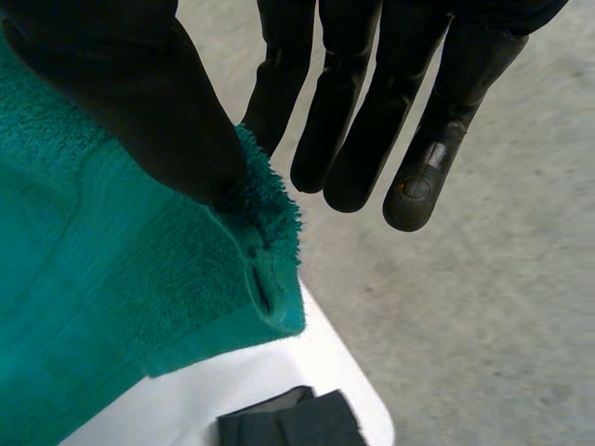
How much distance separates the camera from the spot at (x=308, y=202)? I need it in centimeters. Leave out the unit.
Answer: 72.3
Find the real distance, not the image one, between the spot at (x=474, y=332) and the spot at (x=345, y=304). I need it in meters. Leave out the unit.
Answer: 0.229
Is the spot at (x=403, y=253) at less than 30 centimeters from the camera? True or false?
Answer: false
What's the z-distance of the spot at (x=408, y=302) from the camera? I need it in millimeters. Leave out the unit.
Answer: 660
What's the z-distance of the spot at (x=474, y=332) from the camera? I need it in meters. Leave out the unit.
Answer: 0.619
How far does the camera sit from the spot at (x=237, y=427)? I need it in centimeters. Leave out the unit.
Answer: 33.3
